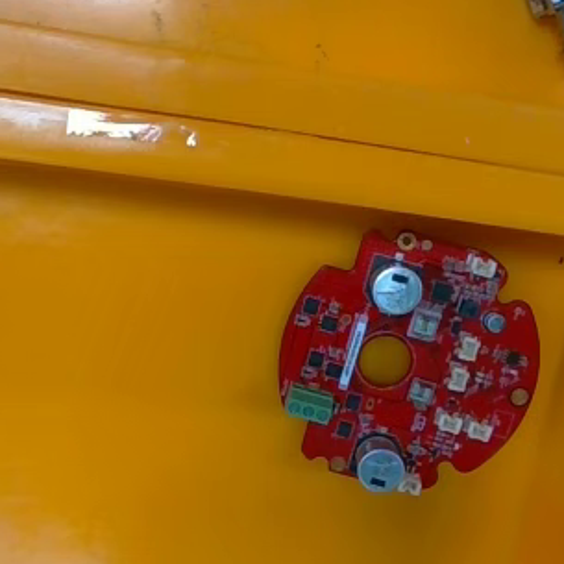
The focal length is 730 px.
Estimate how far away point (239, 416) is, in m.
0.27
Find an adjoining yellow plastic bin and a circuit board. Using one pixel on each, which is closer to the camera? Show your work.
Adjoining yellow plastic bin: at (87, 139), depth ≈ 17.6 cm
Circuit board: at (472, 370), depth ≈ 26.0 cm
Depths: 17.6 < 26.0
Closer to the camera: adjoining yellow plastic bin
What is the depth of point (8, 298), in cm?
25.0
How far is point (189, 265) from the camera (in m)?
0.25
